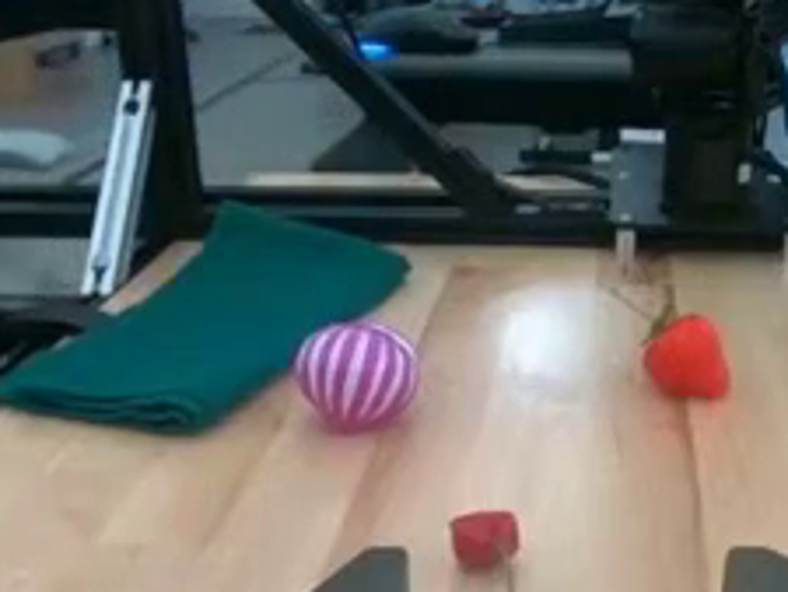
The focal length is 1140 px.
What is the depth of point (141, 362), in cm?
56.4
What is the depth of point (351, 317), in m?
0.64
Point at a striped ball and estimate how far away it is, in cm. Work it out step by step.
Location: (355, 359)
Edges: (295, 378), (415, 378)
Size in the image = 415 − 295 = 120 px
Real size ≈ 5.3 cm
Distance = focal length × real size / size in the image = 1140 × 5.3 / 120 = 50.4 cm
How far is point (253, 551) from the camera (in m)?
0.42
